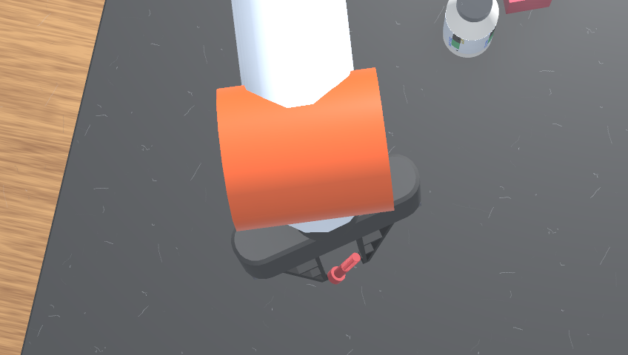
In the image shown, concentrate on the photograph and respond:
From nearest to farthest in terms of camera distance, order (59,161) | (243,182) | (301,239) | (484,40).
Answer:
1. (243,182)
2. (301,239)
3. (484,40)
4. (59,161)

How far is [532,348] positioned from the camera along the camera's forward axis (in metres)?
1.313

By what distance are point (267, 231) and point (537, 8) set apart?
1.585 feet

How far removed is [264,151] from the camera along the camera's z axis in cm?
81.4

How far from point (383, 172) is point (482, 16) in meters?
0.458

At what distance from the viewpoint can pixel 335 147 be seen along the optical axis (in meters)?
0.812

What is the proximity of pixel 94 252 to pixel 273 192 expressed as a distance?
556 mm

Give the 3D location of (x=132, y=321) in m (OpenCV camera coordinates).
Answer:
(-0.163, 0.129, 1.333)

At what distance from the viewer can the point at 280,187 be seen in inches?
32.22

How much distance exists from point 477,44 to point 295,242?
1.304 feet

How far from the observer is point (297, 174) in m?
0.816

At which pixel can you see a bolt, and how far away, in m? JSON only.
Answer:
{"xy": [341, 270], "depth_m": 1.144}

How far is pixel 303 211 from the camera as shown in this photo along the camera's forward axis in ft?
2.731

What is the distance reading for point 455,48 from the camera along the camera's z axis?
133.3 centimetres

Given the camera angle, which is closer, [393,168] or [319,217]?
[319,217]

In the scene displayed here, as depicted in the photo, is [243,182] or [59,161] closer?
[243,182]

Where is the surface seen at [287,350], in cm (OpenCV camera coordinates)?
(-2.3, 15.5, 132.3)

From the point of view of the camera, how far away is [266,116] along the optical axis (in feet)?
2.688
